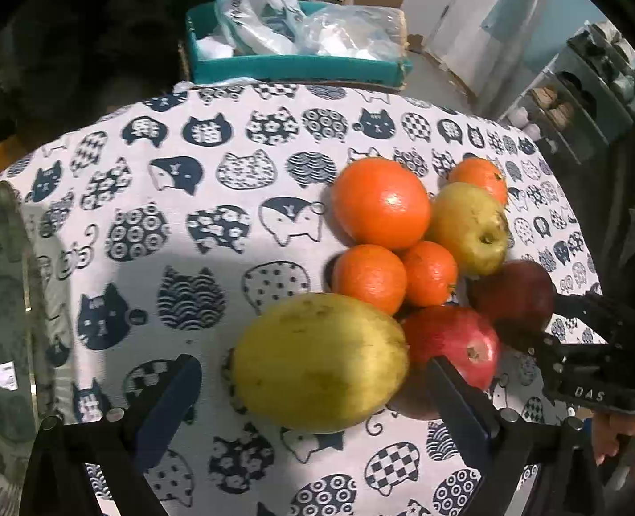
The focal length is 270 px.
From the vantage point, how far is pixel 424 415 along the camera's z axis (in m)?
0.121

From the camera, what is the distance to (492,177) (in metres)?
0.198

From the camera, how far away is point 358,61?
32.6 cm

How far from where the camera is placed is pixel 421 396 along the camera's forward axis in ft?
0.388

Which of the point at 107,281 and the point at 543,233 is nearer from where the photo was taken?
the point at 107,281

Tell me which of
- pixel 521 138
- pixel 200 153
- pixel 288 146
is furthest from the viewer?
pixel 521 138

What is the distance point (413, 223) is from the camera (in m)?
0.154

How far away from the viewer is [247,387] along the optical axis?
0.099m

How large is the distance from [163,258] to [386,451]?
17.4 centimetres

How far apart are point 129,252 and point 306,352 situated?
108 mm

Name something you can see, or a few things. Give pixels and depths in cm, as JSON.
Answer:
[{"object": "large yellow-green fruit", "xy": [318, 362], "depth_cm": 9.2}, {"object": "cat-print cloth", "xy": [206, 253], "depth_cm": 14.6}, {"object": "yellow apple", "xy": [469, 227], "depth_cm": 15.3}, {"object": "red apple", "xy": [452, 342], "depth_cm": 12.0}, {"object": "teal box", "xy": [296, 62], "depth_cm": 29.7}]

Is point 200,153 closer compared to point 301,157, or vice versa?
point 200,153

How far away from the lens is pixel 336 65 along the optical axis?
0.323m

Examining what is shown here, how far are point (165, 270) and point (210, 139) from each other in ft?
0.349

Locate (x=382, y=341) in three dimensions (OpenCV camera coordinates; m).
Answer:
(0.026, 0.032, 0.102)

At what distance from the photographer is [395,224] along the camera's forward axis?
15.0 cm

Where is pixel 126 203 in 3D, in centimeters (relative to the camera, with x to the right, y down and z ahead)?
(-11.1, -3.4, 13.0)

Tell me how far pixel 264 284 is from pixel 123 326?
0.275 feet
